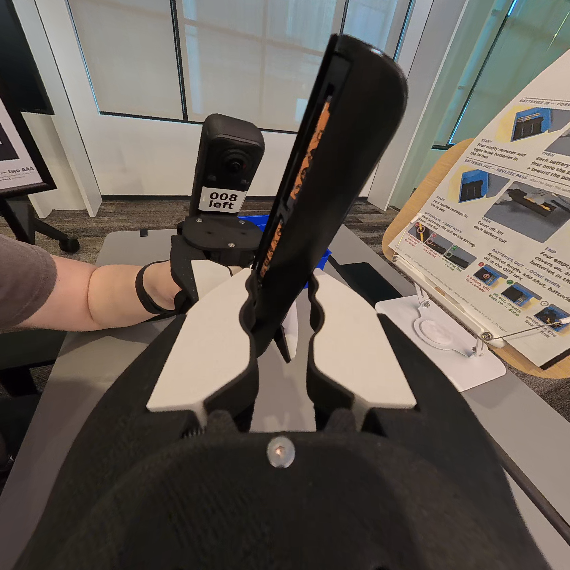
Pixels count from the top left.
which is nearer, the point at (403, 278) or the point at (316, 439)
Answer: the point at (316, 439)
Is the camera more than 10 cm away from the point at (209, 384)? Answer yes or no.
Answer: no
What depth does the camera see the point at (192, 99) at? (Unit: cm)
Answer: 229.3 cm
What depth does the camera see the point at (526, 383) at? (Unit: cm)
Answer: 131.9 cm
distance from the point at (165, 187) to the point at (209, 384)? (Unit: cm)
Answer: 302.8 cm
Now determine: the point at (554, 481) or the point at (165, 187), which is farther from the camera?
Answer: the point at (165, 187)
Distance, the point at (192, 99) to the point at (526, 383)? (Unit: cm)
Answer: 335.4 cm
